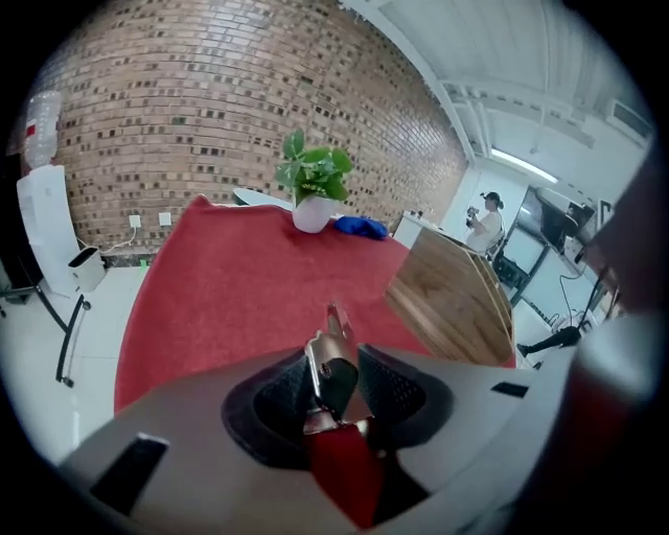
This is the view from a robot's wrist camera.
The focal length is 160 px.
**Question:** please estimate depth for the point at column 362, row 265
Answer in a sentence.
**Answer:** From where the picture was taken, the point at column 362, row 265 is about 14.6 in away.

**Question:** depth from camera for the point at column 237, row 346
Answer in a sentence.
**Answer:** The point at column 237, row 346 appears at a camera distance of 5.4 in.

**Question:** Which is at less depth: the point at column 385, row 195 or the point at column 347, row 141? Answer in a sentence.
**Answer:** The point at column 385, row 195 and the point at column 347, row 141 differ in depth, and the closer of them is the point at column 347, row 141.

